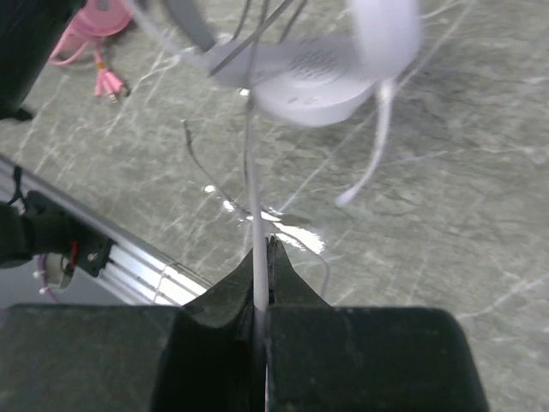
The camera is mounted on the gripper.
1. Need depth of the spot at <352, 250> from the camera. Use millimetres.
Approximately 387 millimetres
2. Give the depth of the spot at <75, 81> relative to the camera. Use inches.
Approximately 21.2 inches
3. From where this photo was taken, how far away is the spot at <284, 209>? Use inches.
Approximately 16.4 inches
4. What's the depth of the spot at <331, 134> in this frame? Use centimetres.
Approximately 39.2 centimetres
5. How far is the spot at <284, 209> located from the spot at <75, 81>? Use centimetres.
Approximately 41.1 centimetres
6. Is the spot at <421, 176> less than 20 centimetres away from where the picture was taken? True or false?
False
